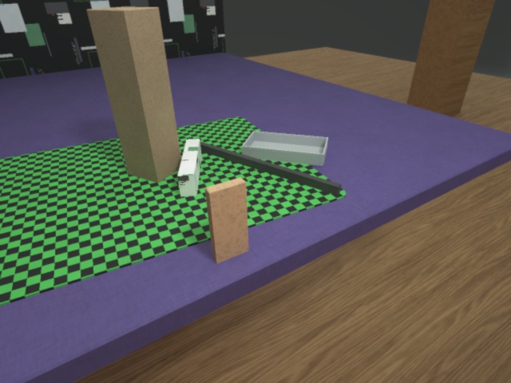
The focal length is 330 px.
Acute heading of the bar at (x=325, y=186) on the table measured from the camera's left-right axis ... 36°
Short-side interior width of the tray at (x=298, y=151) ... 6.0 centimetres
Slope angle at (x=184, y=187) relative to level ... 90°
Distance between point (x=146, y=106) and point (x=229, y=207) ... 18.8 centimetres
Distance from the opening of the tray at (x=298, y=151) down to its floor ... 1.6 centimetres
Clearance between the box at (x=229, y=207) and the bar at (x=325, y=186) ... 13.9 centimetres
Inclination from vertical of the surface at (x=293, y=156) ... 0°
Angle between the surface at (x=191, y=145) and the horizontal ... 0°
